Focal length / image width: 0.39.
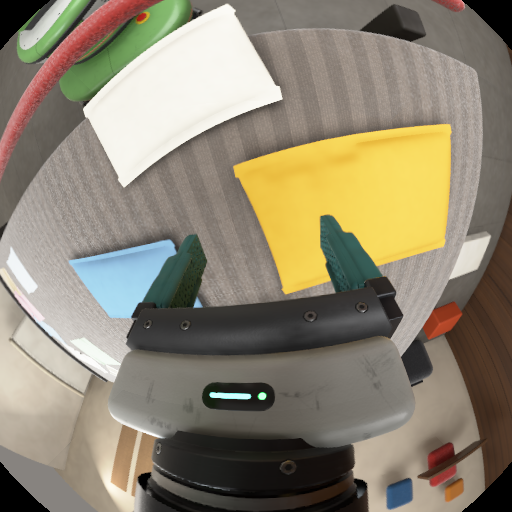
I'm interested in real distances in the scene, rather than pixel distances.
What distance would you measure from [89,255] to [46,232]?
202mm

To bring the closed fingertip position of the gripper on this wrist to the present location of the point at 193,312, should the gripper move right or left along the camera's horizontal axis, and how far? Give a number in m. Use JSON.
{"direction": "left", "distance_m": 0.026}

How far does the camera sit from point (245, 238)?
337 millimetres

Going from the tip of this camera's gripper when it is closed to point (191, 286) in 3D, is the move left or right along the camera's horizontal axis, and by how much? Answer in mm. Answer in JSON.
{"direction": "left", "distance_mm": 47}

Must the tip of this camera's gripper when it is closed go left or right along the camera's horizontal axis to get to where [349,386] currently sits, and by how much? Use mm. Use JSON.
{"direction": "right", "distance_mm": 20}

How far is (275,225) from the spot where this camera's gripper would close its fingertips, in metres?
0.14

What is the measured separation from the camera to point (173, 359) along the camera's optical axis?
2.08 inches

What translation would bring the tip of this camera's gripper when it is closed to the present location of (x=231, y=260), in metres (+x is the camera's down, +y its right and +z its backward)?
(0.021, -0.048, -0.214)

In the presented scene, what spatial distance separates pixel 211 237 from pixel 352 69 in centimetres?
35.6

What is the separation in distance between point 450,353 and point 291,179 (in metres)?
2.94

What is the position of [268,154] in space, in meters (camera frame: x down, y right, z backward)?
(-0.135, 0.017, -0.240)

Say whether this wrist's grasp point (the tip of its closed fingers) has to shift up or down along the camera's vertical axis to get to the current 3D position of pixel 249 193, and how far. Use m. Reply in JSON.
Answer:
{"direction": "up", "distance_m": 0.075}

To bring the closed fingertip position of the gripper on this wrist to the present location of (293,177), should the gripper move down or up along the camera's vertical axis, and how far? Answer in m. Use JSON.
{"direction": "up", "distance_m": 0.092}

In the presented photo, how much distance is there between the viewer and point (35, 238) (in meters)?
0.35

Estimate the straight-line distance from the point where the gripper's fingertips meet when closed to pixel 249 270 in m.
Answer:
0.23

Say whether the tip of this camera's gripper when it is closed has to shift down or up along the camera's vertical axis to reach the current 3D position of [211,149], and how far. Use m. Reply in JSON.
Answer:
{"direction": "up", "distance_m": 0.139}

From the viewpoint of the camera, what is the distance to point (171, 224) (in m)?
0.33

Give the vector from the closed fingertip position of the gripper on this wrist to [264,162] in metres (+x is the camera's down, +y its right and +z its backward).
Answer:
(-0.113, 0.009, -0.093)

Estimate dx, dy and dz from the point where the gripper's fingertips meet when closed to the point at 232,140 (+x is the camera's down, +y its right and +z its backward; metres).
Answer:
(-0.148, -0.036, -0.089)

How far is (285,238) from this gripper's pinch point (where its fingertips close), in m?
0.15
